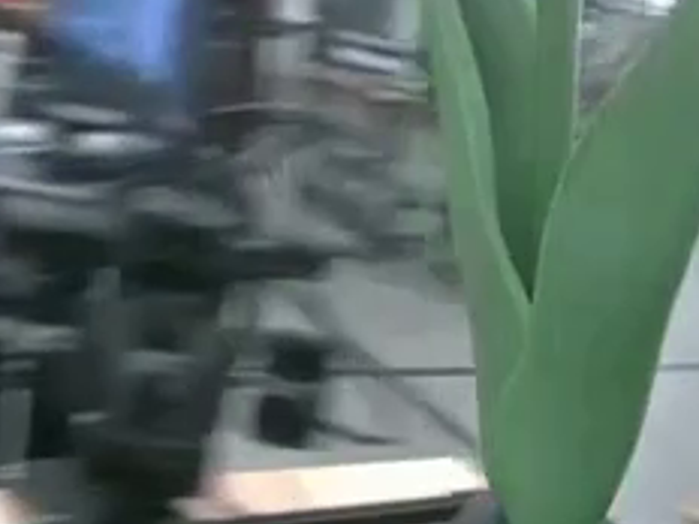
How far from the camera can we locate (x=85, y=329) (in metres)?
0.498

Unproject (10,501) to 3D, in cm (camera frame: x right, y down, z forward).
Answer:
(-27.9, 19.9, 81.7)

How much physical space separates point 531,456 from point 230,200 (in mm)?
470

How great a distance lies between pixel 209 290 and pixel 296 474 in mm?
455

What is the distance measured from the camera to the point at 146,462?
2.302 ft

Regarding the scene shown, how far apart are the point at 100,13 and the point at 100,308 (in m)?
0.882

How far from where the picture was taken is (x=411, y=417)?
3317 mm

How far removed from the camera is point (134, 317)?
51.2 cm

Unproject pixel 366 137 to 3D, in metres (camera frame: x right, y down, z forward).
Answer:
(0.100, -0.644, 5.264)

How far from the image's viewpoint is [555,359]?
8.6 centimetres

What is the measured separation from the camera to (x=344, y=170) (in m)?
5.271

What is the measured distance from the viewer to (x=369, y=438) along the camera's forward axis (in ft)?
10.143

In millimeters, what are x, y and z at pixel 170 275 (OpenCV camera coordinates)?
(-94, 9, 535)

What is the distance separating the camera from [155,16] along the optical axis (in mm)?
1148

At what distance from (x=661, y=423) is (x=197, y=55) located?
3063mm

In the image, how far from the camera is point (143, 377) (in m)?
0.484
